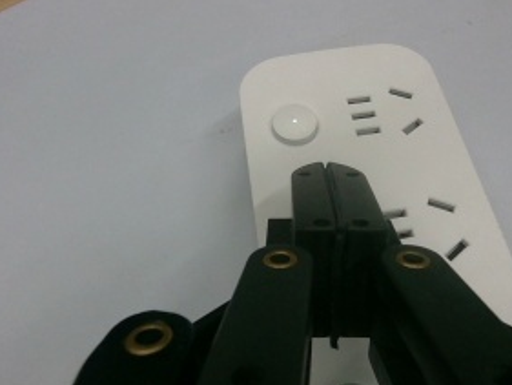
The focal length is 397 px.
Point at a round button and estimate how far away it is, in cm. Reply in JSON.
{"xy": [294, 124], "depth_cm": 12.8}
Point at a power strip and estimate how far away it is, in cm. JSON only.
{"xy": [447, 154], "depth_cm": 12.3}
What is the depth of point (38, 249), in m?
0.144
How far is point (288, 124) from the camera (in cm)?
12.8
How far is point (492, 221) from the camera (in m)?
0.113
